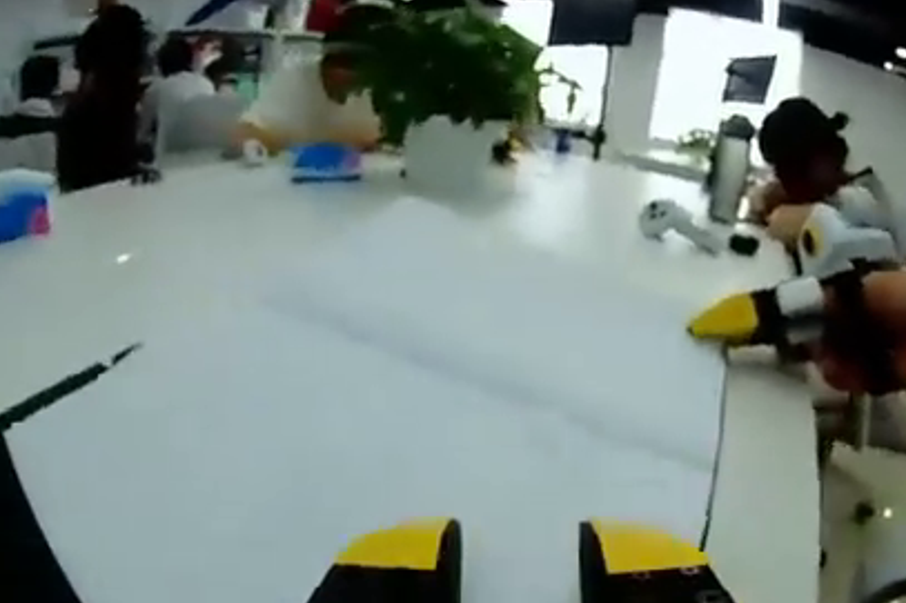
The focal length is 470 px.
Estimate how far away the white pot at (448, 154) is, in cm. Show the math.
True span ≈ 14.7 cm
Edge pixels: (403, 152), (492, 161)
Span in the image = √((492 - 403)² + (161 - 152)²) = 89 px
Distance = focal length · true span / span in the image = 470 · 14.7 / 89 = 77.6 cm
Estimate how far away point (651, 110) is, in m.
4.721
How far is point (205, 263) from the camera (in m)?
0.355
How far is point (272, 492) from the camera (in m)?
0.156
